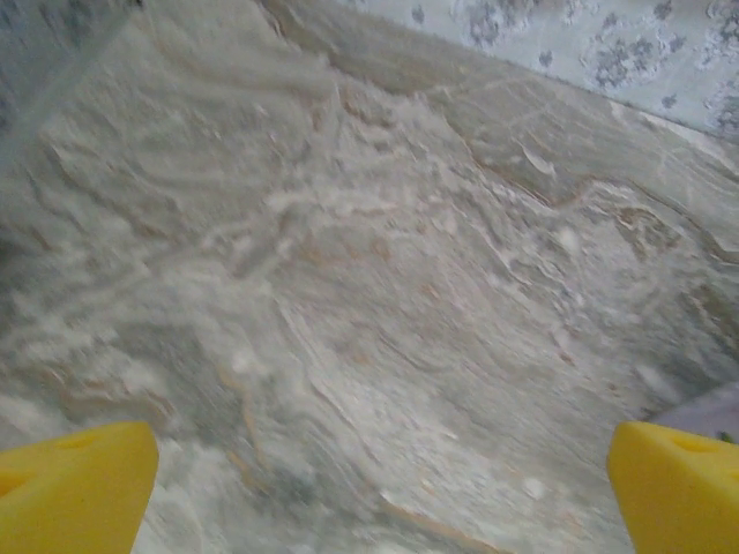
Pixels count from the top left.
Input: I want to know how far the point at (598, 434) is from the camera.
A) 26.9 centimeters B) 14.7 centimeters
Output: A
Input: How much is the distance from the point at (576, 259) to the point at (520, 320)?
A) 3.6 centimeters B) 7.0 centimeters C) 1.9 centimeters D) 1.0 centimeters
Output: B
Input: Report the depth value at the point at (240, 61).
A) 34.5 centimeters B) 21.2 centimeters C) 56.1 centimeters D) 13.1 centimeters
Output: A
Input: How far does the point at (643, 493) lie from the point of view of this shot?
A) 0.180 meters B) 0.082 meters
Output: B
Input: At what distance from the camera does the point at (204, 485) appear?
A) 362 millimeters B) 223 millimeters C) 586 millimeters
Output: B
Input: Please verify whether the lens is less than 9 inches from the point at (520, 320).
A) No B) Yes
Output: A
